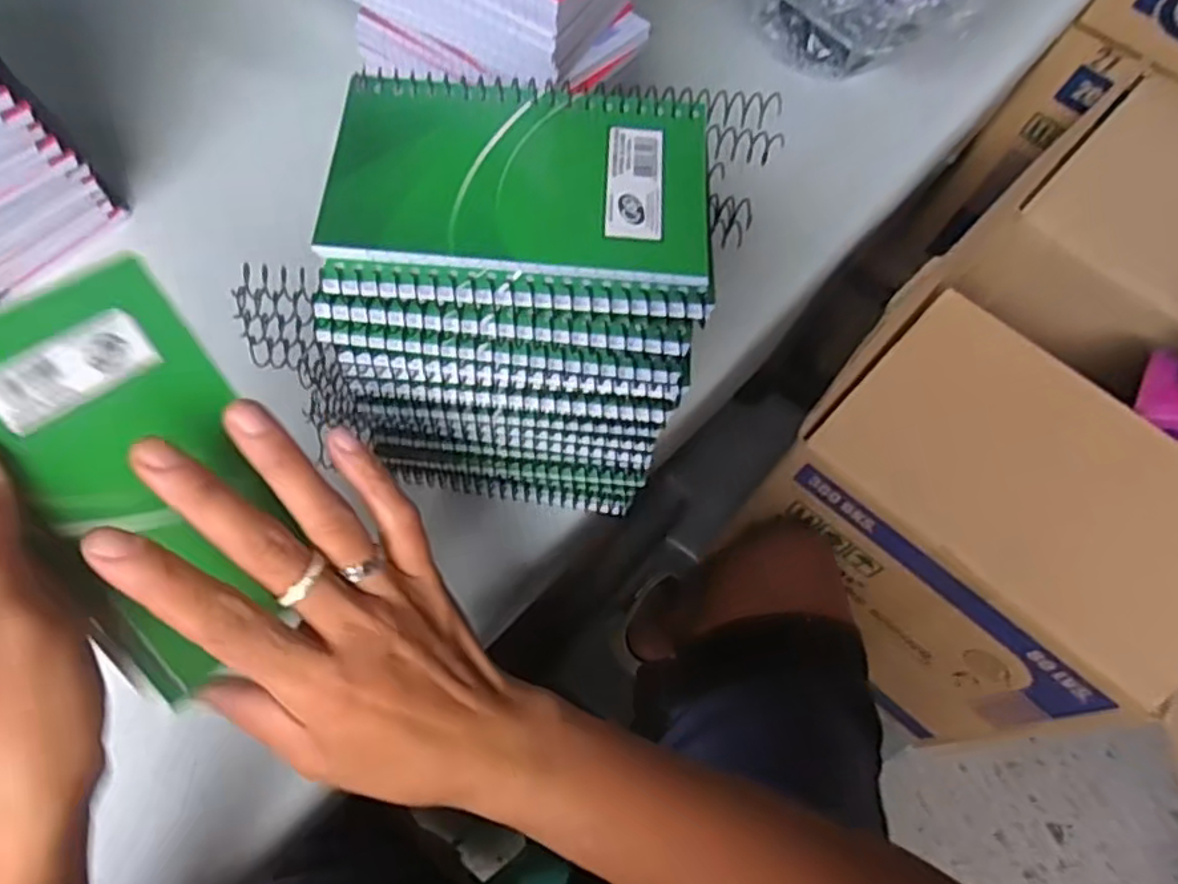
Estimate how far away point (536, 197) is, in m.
0.264
